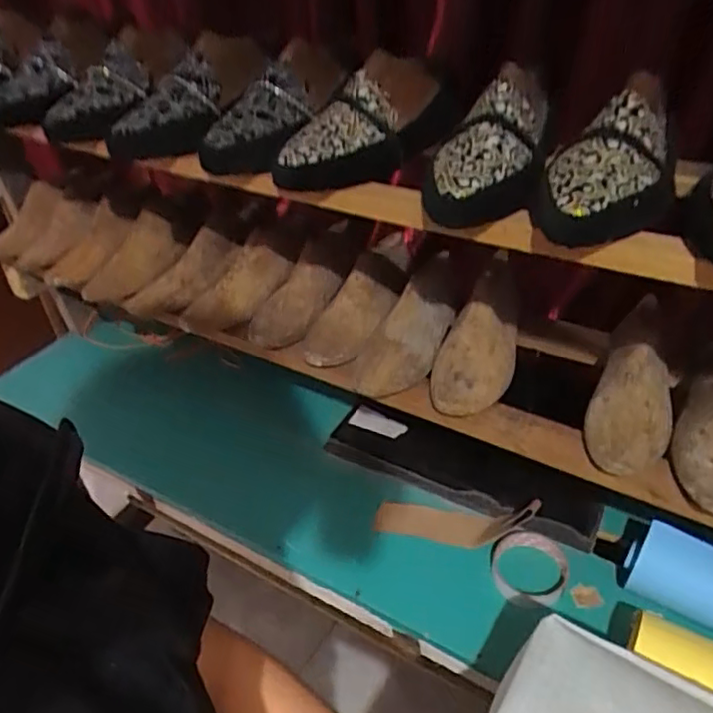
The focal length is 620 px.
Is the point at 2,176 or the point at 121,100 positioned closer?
the point at 121,100

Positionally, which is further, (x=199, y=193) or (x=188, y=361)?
(x=188, y=361)

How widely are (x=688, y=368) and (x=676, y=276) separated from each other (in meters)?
0.347

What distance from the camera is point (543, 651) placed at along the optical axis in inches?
19.32

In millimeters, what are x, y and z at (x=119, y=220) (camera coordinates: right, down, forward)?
(-340, -195, 887)

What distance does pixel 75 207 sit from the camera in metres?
0.921

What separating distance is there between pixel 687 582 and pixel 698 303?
0.960 ft

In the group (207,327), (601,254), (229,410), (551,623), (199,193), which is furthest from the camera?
(229,410)

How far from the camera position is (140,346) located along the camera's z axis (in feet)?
3.659

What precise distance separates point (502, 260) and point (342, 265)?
22.1 cm

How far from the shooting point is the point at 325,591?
28.82 inches

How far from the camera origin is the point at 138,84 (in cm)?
64.9

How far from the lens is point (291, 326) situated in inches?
28.57

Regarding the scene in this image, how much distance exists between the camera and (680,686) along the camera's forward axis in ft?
1.562

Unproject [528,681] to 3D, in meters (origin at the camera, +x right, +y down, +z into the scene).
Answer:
(0.133, 0.251, 0.478)

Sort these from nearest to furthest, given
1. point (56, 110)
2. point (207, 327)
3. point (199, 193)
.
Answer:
point (56, 110) → point (207, 327) → point (199, 193)

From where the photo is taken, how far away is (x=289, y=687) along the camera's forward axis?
37.4 centimetres

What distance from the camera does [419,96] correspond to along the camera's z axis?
2.049 feet

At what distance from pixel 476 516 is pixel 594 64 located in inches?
20.48

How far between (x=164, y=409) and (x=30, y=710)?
2.929ft

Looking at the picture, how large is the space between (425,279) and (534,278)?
0.478 feet

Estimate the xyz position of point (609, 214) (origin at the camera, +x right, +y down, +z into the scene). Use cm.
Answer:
(16.0, -9.0, 39.1)

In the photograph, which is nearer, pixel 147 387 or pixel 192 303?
pixel 192 303
